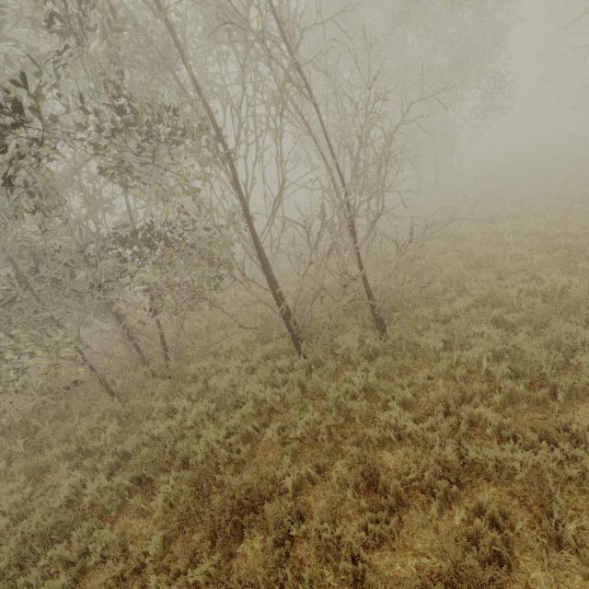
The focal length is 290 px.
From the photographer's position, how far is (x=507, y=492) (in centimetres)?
345

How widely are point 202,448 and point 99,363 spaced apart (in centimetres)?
668

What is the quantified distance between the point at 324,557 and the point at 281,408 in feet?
7.48

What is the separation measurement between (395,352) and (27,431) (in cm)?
879

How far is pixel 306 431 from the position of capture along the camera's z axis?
4738 millimetres

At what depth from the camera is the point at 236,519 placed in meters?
3.89

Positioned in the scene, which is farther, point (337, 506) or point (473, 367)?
point (473, 367)

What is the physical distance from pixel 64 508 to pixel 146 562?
93.4 inches

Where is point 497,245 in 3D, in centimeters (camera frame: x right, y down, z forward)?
(613, -149, 890)

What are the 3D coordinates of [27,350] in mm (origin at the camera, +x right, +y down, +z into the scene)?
(-4958, 1032, 5461)

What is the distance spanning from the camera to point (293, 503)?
373 centimetres

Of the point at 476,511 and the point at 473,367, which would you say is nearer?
the point at 476,511

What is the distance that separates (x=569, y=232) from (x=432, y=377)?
616 centimetres

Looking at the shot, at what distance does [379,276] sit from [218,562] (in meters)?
7.74

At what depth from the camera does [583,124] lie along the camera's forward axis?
908 inches

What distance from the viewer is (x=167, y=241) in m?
7.02

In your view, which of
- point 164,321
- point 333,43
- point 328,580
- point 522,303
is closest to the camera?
point 328,580

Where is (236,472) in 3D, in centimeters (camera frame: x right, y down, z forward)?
(-96, 294, 486)

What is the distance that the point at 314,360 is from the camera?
21.7 ft

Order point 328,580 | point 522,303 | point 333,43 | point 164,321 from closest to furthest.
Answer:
1. point 328,580
2. point 522,303
3. point 164,321
4. point 333,43

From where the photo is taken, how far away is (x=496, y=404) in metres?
4.52

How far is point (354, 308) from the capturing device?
8.30 meters

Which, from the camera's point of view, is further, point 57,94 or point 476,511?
point 57,94
